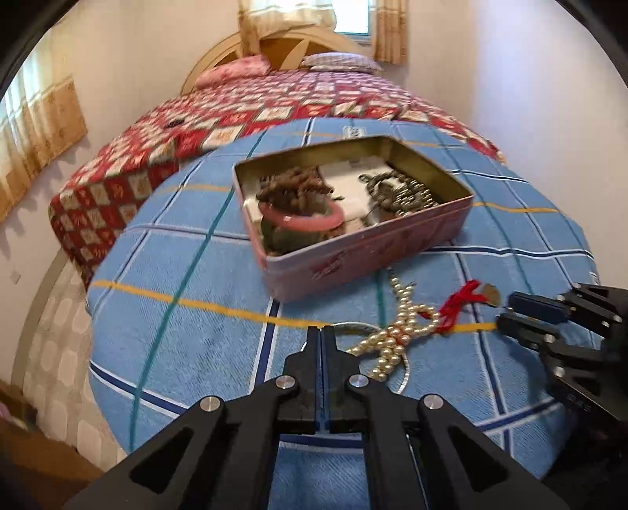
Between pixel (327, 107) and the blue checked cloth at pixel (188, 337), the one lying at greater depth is pixel (327, 107).
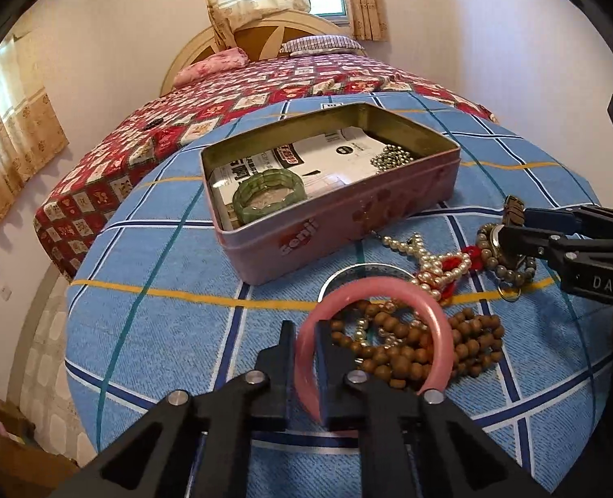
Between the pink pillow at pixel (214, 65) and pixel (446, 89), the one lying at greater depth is the pink pillow at pixel (214, 65).
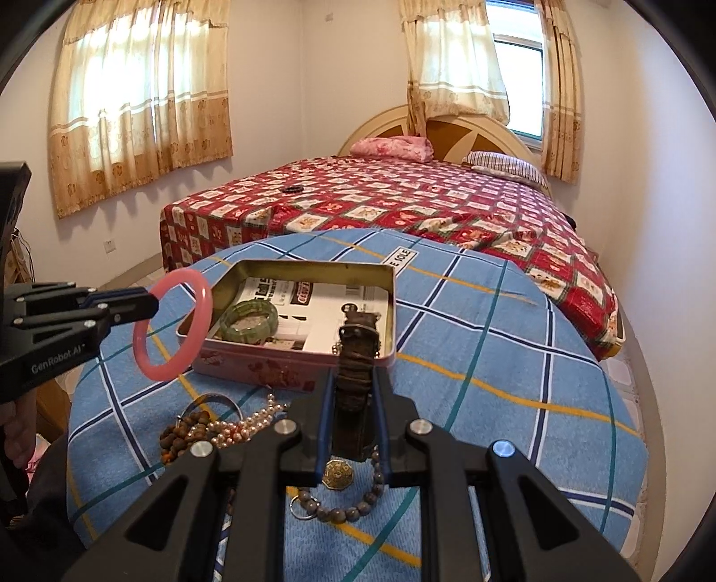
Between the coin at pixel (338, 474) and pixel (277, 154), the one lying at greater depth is pixel (277, 154).
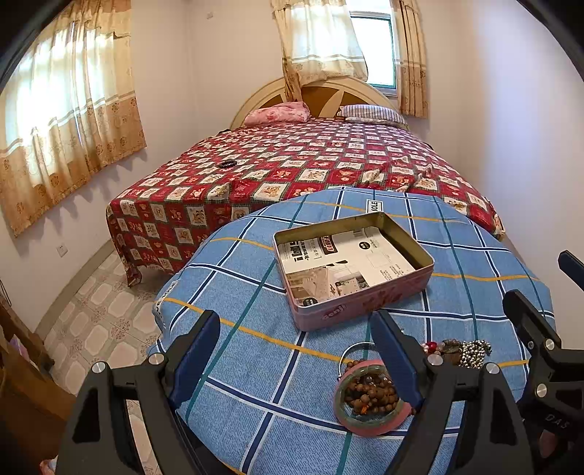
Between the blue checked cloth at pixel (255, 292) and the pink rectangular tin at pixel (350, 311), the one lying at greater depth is the blue checked cloth.
